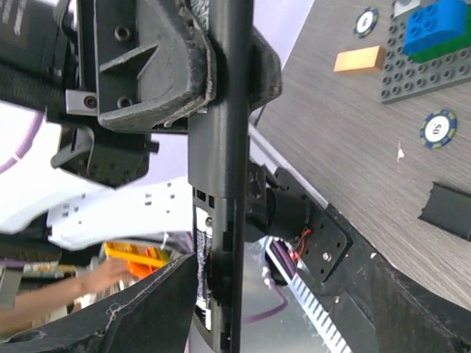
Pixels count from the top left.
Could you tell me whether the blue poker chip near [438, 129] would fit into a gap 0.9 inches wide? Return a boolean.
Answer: false
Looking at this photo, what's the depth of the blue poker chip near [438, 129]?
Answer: around 16 inches
